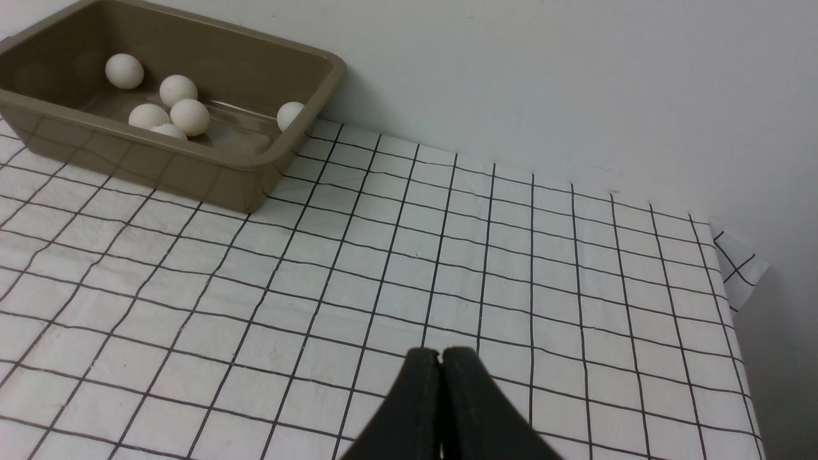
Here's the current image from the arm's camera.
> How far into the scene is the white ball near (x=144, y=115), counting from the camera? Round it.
0.60 m.
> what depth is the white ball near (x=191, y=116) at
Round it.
0.62 m.
